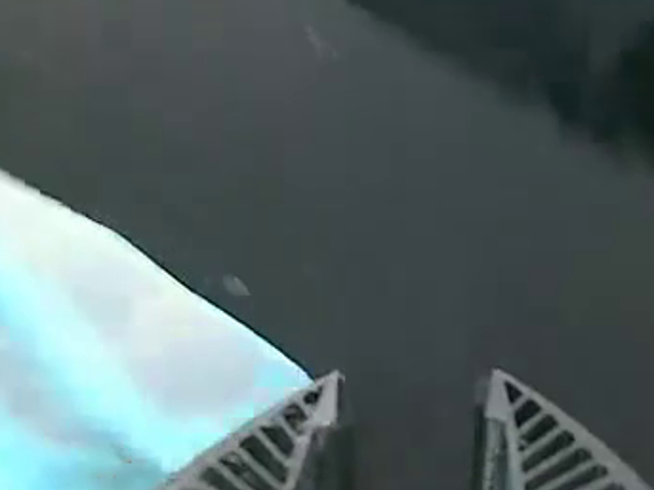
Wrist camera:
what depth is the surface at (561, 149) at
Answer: approximately 47.2 centimeters
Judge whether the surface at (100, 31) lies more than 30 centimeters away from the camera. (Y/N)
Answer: Y
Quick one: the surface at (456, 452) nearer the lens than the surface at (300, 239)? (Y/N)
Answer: Y
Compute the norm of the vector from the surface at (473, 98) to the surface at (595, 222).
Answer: approximately 10.5 centimeters
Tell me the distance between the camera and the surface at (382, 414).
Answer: approximately 34.4 centimeters
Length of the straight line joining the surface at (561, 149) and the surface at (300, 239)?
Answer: approximately 16.8 centimeters
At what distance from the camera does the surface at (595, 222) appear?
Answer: approximately 43.8 centimeters
